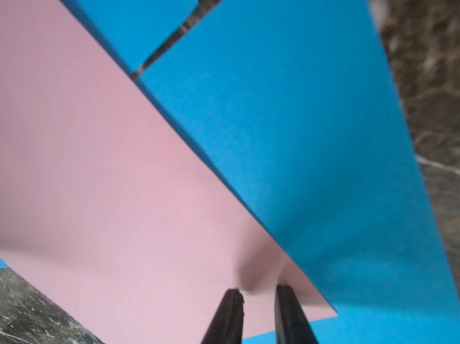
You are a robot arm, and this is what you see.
- Measured horizontally, which side edge of the photo is a longer distance from the pink paper seen at (73, 182): right or left?
- Right
- If this photo were flipped top-to-bottom, on which side of centre would the pink paper seen at (73, 182) be: left or right?
- Left
- Should someone behind the camera, looking the same way, grab the blue paper seen at (131, 8) with their right or left hand to avoid reaching across their body?
- Left
